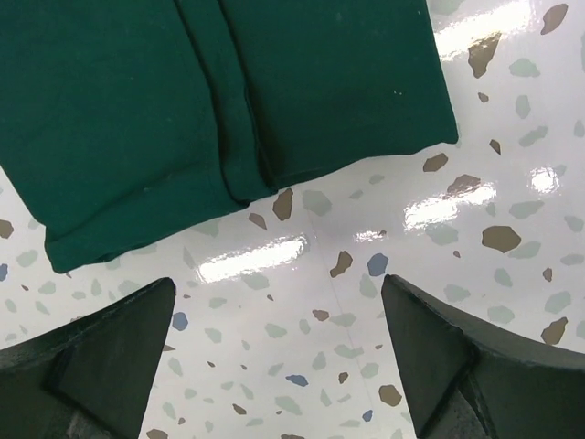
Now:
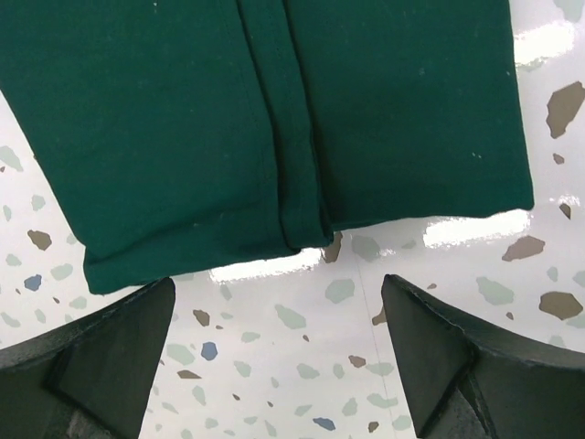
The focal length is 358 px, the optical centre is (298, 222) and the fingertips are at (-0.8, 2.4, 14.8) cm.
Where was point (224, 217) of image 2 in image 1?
[171, 178]
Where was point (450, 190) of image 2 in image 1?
[378, 130]
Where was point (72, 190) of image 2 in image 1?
[26, 171]
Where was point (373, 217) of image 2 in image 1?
[311, 165]
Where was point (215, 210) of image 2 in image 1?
[162, 173]
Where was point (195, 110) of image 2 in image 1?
[134, 77]
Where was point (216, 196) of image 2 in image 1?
[163, 159]
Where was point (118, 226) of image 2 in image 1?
[74, 201]
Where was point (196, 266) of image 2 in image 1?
[153, 232]
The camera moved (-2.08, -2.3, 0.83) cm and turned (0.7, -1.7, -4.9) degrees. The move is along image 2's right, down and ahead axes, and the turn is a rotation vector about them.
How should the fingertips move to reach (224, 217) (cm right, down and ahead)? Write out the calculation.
In image 1: (171, 178)
Lens distortion: small
With the camera's turn undone = (171, 178) rotated by (-0.7, 1.7, 4.9) degrees = (187, 173)
Parallax in y = 173 − 217 = -44 px
Pixels from centre = 173 − 222 = -49 px
Depth = (focal length × move down − pixels from centre × move ahead) / parallax = (358 × (-2.3) − (-49) × 0.83) / (-44) = (-823.4 − (-40.67)) / (-44) = -782.73 / (-44) = 17.8 cm
Right of the camera = (x − centre x) × depth / focal length = (224 − 298) × 17.8 / 358 = -3.7 cm
Down from the camera = (y − centre y) × depth / focal length = (217 − 222) × 17.8 / 358 = -0.2 cm
From the fingertips = (right, down, depth) − fingertips = (-3.7, -0.2, 17.8) − (-0.8, 2.4, 14.8) = (-2.9, -2.6, 3.0) cm
Would the fingertips close on that exact spot? no
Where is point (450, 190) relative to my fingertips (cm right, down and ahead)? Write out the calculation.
In image 1: (378, 130)
Lens distortion: small
With the camera's turn undone = (378, 130) rotated by (-0.7, 1.7, 4.9) degrees = (396, 142)
Parallax in x = 396 − 450 = -54 px
Pixels from centre = 396 − 298 = 98 px
Depth = (focal length × move right − pixels from centre × move ahead) / parallax = (358 × (-2.08) − 98 × 0.83) / (-54) = (-744.64 − 81.34) / (-54) = -825.98 / (-54) = 15.3 cm
Right of the camera = (x − centre x) × depth / focal length = (450 − 298) × 15.3 / 358 = 6.5 cm
Down from the camera = (y − centre y) × depth / focal length = (190 − 222) × 15.3 / 358 = -1.4 cm
From the fingertips = (right, down, depth) − fingertips = (6.5, -1.4, 15.3) − (-0.8, 2.4, 14.8) = (7.3, -3.8, 0.5) cm
Would the fingertips close on that exact spot? no
